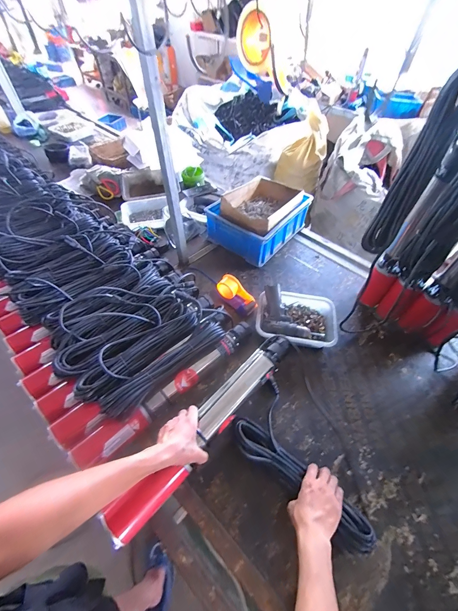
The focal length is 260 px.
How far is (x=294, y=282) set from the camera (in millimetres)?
1050

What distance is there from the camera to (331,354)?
83.2 cm

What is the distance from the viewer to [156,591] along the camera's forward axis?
1.09 meters

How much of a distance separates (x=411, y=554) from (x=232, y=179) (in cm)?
252.9

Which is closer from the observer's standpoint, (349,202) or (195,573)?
(195,573)

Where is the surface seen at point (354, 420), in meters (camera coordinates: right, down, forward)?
(0.342, 0.311, 0.709)

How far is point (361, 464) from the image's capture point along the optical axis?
2.121ft

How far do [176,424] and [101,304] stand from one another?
1.411 feet

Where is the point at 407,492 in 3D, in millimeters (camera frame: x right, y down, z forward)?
(418, 436, 612)

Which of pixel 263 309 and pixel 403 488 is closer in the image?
pixel 403 488

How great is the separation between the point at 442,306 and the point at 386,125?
200.6 centimetres

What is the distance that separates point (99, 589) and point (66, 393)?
1.238ft

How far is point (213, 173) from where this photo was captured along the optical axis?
7.963ft

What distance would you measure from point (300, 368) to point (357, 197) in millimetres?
1538

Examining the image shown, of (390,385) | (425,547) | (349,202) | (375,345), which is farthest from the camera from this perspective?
(349,202)

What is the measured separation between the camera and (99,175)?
139.7cm

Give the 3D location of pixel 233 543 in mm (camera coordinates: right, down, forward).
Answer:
(10, 491, 559)

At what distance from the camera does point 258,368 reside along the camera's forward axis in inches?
26.61

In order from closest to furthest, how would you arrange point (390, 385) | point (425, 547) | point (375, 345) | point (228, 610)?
point (228, 610)
point (425, 547)
point (390, 385)
point (375, 345)

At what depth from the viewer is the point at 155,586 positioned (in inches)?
42.98

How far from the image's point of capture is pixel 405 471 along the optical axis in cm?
64.3

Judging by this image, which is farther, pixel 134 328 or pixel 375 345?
pixel 375 345

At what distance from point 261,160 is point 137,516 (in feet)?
8.16
